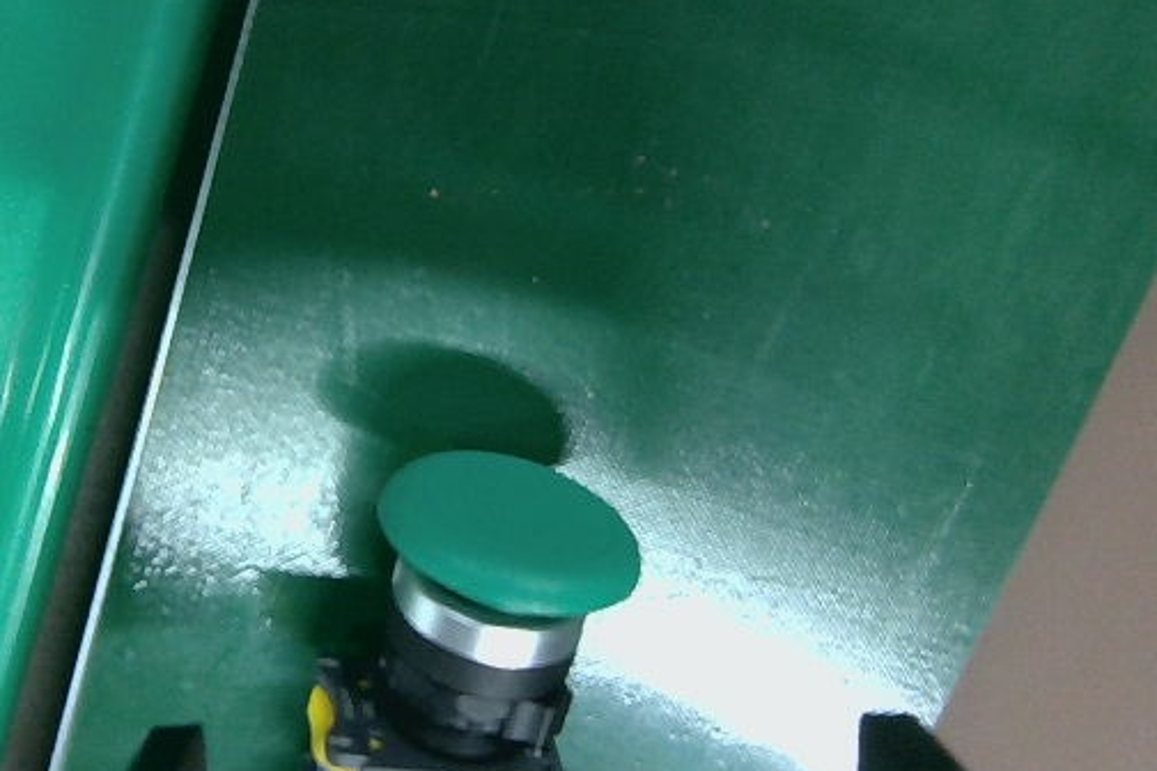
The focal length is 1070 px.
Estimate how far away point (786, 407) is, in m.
0.173
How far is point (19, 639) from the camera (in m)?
0.210
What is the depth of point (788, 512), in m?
0.179
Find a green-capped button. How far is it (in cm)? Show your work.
Location: (499, 528)
Opposite edges: (395, 477), (627, 593)
Span in pixels = √((627 − 395)² + (593 − 477)²) = 259 px
Physical span ≈ 3.8 cm
Distance from the camera = focal length × physical span / span in pixels = 1070 × 3.8 / 259 = 15.7 cm
